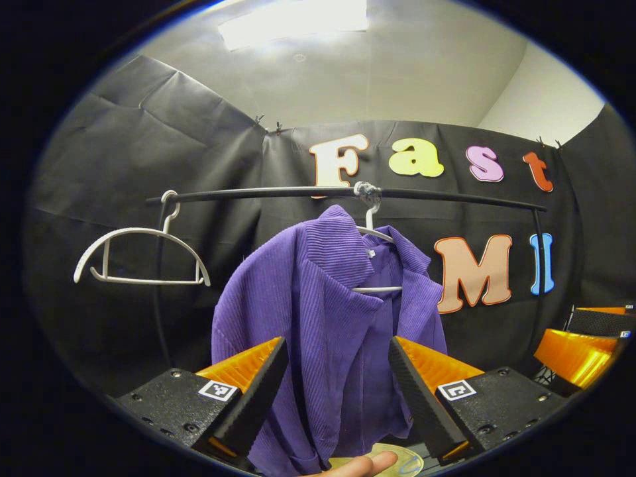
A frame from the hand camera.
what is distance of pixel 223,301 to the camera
around 6 inches
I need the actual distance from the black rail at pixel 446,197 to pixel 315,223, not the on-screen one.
around 10 inches
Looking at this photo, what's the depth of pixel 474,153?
around 26 inches
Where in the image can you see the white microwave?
I can't tell, because I don't see any white microwave.
